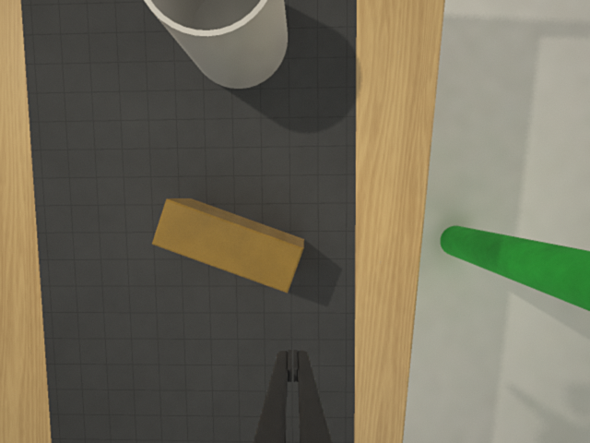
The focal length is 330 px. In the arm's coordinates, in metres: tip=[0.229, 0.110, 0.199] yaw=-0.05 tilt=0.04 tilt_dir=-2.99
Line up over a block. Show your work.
Block: at (229, 242)
Spot straight below the gripper: (299, 269)
Error right in the picture ≈ -0.048 m
Error up in the picture ≈ 0.031 m
Picture right, in the arm's axes = (cos(yaw), sin(yaw)) = (cos(-0.05), sin(-0.05)) = (0.999, -0.050)
Picture up, in the arm's axes = (-sin(yaw), cos(yaw)) = (0.050, 0.999)
Move = error right · picture right + error up · picture up = -0.048 · (0.999, -0.050) + 0.031 · (0.050, 0.999) = (-0.046, 0.033) m
Target = tip + move = (0.229, 0.110) + (-0.046, 0.033) = (0.183, 0.143) m
Distance to move = √((-0.046)² + 0.033²) = 0.057 m
Lined up before the move (within 0.02 m)? 0.057 ≥ 0.02, so no
